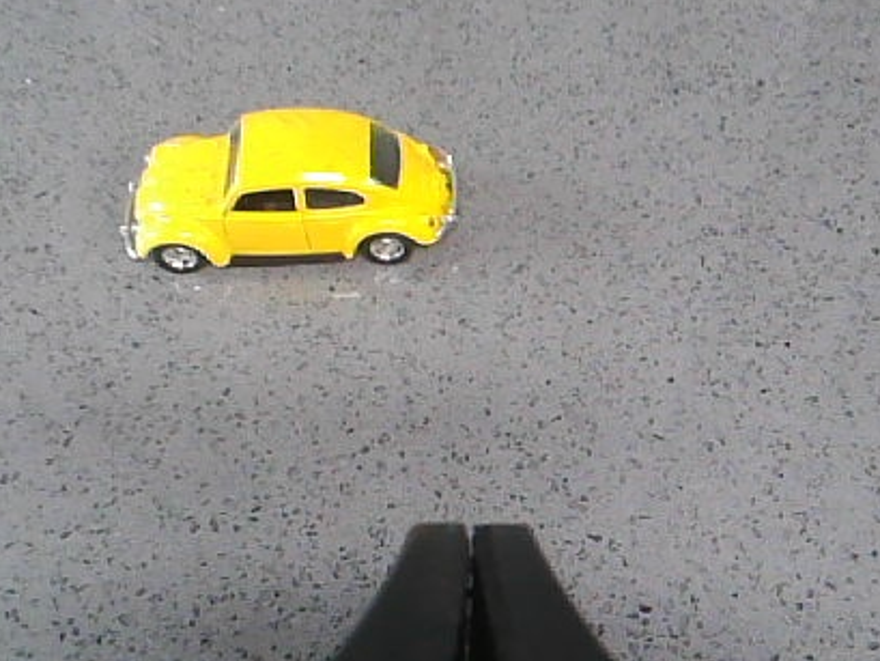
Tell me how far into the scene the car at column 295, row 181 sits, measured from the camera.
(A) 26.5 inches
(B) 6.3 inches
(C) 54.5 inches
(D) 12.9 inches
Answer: D
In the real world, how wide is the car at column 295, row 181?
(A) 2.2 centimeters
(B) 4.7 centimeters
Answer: B
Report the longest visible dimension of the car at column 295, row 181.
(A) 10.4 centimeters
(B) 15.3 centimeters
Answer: A
